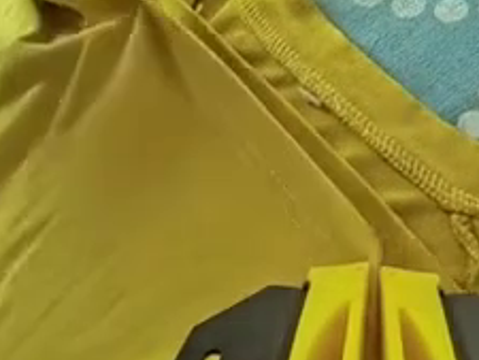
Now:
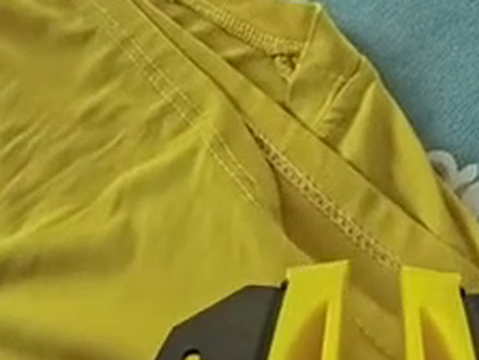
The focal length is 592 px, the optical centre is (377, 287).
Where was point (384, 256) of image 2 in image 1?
out of view
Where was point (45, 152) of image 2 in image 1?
[159, 292]
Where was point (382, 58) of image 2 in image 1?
out of view
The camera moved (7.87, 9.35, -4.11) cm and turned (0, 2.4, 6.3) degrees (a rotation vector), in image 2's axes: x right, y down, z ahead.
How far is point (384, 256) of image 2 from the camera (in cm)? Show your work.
Match in image 1: out of view, so can't triangulate
Depth by eye ≈ 26.9 cm
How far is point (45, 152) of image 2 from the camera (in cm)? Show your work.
Match in image 1: (159, 292)
Lens distortion: too large to triangulate
Depth by eye ≈ 31.2 cm
